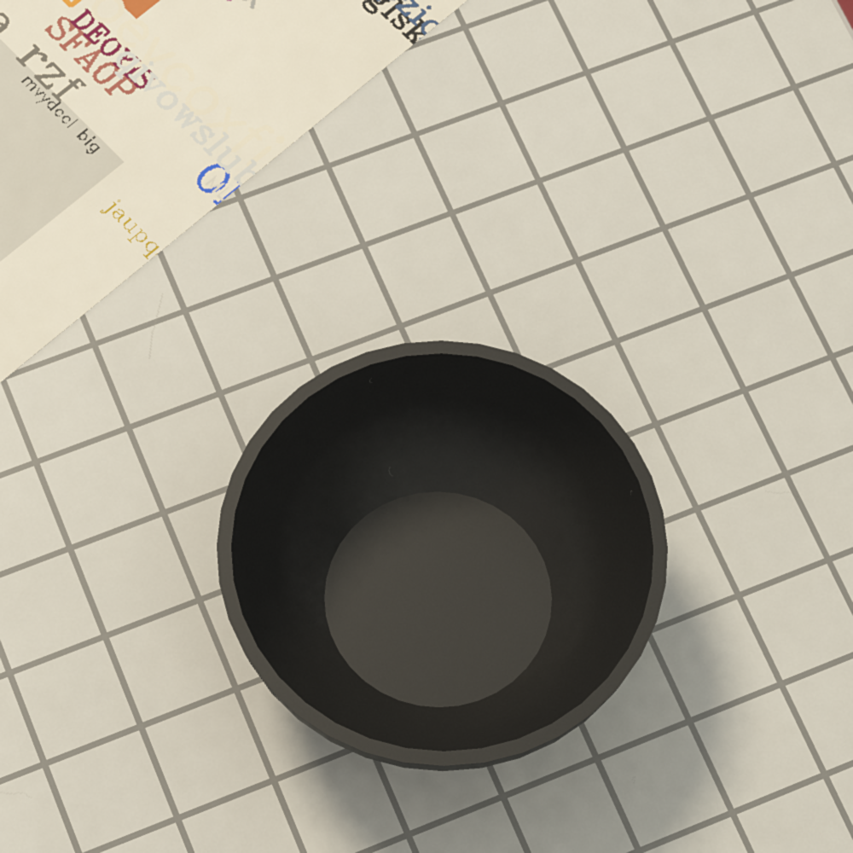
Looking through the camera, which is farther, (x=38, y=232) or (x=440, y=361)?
(x=38, y=232)

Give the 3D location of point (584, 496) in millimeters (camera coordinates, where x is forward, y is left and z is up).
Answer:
(651, -34, -15)

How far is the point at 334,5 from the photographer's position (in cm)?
71.3

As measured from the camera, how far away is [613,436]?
63.4 cm

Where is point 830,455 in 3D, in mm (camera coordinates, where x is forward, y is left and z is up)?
(673, -91, -6)

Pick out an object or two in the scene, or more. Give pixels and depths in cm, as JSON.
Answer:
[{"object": "bowl", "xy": [442, 554], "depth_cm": 65.7}]

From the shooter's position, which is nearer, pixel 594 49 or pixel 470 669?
pixel 470 669

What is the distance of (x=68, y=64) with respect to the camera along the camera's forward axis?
0.705 metres

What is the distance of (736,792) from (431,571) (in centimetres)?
8.1

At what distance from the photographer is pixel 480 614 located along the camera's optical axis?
0.652 meters

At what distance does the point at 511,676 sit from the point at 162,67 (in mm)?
170

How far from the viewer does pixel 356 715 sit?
63.5 centimetres

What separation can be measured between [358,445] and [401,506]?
1.7cm

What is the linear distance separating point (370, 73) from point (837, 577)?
162mm

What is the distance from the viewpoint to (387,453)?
0.659 m

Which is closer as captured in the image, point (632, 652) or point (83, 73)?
point (632, 652)

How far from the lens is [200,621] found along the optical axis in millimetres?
655

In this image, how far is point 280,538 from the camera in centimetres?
64.7
